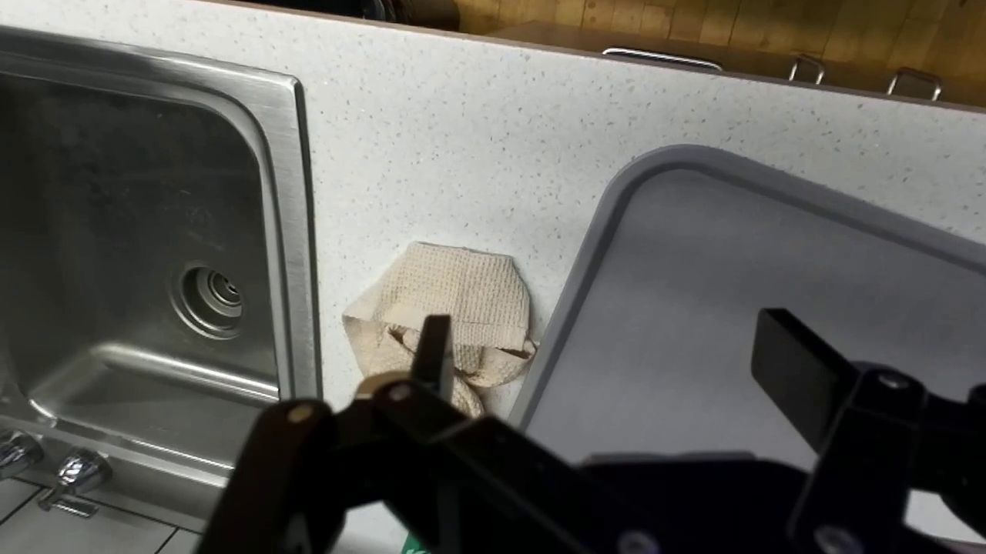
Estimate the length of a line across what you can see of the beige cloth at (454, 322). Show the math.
Physical size ≈ 14.8 cm
Edges: (368, 289), (533, 352)
Apparent size = √((533 - 368)² + (352 - 289)²) = 177 px
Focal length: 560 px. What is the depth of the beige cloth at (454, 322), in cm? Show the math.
Distance from the camera = focal length × physical size / apparent size = 560 × 14.8 / 177 = 46.8 cm
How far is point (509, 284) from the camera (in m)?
0.44
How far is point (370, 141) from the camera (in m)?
0.43
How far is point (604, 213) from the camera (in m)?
0.40
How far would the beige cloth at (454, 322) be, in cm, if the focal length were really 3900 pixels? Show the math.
Distance from the camera = focal length × physical size / apparent size = 3900 × 14.8 / 177 = 326.1 cm
